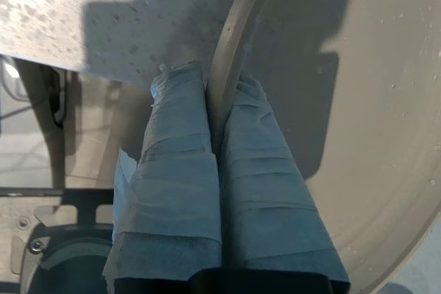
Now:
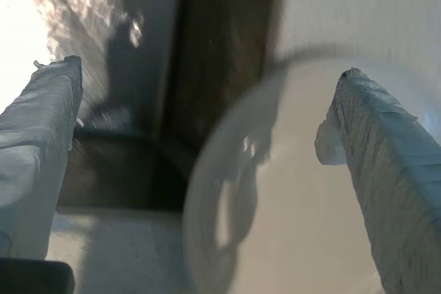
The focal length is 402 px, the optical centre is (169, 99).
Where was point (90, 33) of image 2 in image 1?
out of view
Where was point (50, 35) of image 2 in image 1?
out of view
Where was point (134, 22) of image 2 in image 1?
out of view
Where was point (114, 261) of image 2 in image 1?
out of view
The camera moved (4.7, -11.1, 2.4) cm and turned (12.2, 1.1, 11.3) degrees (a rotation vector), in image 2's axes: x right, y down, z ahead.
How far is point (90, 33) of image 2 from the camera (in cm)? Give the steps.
Same point in image 1: out of view, so can't triangulate
Estimated depth ≈ 43.1 cm
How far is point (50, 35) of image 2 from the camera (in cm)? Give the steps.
Same point in image 1: out of view, so can't triangulate
Estimated depth ≈ 42.2 cm
